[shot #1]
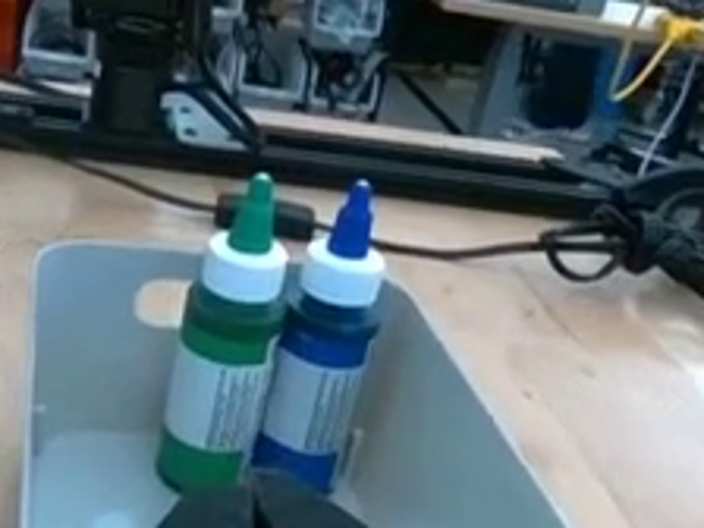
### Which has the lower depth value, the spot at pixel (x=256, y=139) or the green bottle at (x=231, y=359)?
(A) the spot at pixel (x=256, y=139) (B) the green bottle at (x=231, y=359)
B

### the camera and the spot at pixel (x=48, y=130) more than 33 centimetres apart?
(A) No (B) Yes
B

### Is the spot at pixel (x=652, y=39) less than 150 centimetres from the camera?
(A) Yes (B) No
B

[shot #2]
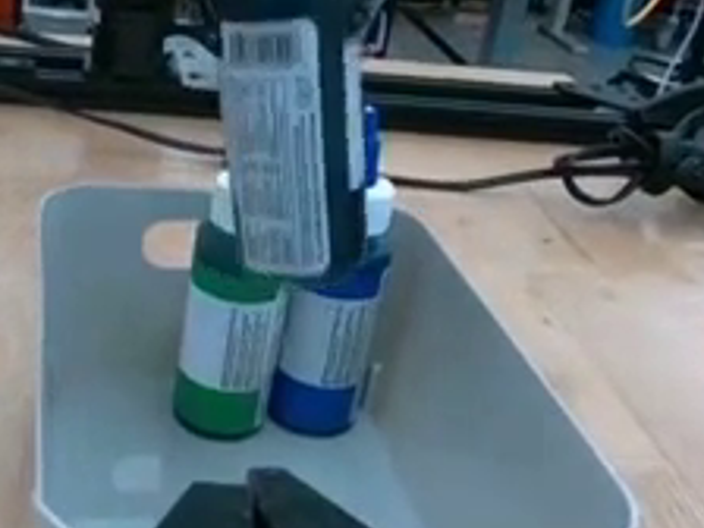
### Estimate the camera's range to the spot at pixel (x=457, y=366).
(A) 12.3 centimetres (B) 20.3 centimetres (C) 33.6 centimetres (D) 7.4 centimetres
C

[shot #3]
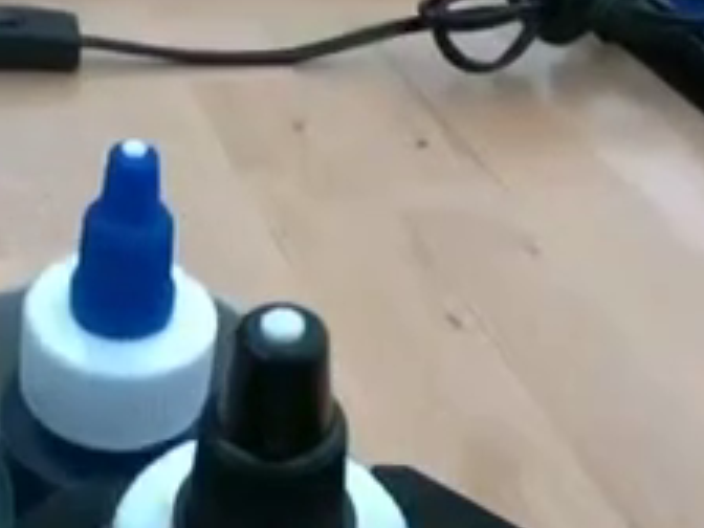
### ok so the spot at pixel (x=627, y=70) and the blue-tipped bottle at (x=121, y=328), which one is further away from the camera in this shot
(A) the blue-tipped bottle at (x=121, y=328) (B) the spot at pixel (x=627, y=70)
B

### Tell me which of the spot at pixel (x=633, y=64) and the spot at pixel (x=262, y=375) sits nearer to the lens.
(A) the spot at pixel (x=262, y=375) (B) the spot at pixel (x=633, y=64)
A

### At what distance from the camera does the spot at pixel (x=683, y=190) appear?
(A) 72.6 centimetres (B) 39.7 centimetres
B

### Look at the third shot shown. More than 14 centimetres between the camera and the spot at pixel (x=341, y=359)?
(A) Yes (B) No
A

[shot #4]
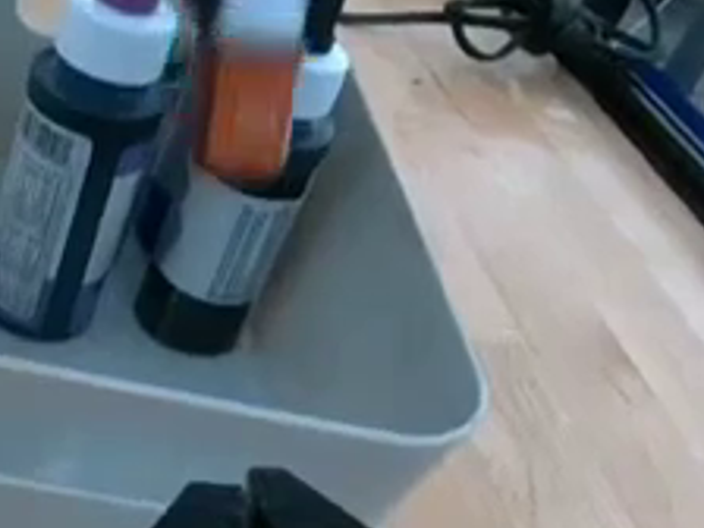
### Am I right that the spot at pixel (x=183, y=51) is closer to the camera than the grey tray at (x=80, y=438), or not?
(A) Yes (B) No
B

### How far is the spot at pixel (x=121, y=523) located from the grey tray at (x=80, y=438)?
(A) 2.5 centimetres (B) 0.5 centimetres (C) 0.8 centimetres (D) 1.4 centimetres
A

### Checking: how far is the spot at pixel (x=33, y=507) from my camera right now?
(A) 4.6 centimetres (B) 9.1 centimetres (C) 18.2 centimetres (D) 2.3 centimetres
C

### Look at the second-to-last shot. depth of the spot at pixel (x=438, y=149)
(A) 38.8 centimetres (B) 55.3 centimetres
A

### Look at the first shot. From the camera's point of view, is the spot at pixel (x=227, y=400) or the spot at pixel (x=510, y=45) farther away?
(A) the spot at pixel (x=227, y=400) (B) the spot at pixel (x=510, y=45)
B

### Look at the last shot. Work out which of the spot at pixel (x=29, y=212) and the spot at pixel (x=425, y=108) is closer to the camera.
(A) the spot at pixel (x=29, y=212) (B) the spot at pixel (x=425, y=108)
A

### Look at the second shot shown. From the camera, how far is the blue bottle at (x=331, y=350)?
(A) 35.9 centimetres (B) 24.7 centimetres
A

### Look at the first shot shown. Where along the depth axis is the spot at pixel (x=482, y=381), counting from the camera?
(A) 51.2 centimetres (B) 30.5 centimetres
A

